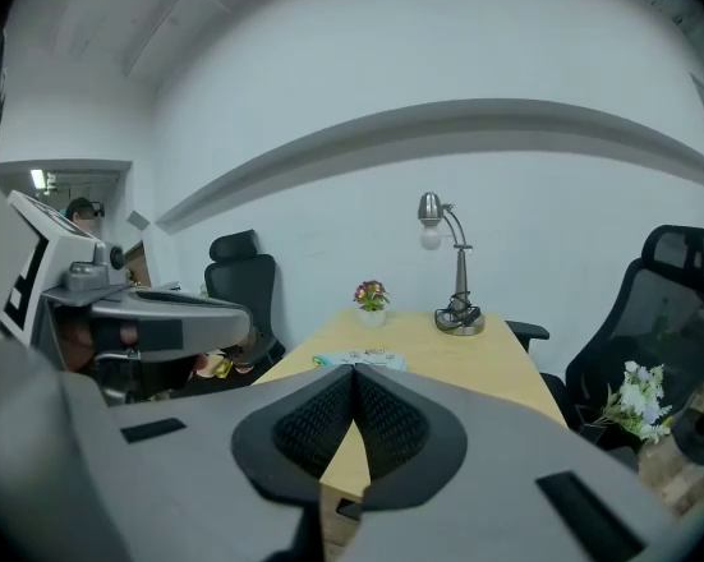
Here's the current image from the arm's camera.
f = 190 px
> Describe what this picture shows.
A fisheye view past a grey gripper with black textured fingers shows a light wooden table holding a metal lamp and a small potted plant, with black office chairs on either side and a white wall behind.
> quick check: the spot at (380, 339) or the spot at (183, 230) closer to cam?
the spot at (380, 339)
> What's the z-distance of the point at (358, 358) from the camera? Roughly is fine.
14 inches
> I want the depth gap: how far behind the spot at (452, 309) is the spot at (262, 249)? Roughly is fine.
21 inches
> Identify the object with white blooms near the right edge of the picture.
It is a bunch of white and pale purple flowers.
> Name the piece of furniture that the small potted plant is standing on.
A light wooden table
